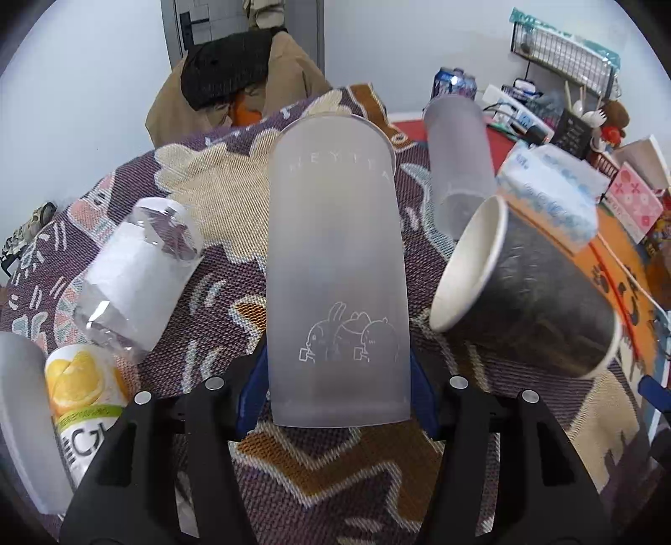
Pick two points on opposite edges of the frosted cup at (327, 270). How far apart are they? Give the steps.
Real size ≈ 6.4 cm
Endpoints: (267, 271), (404, 269)
Size in pixels = √((404 − 267)² + (271 − 269)²) = 137 px
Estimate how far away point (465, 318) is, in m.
0.110
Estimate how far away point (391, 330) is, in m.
0.102
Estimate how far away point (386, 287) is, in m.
0.109
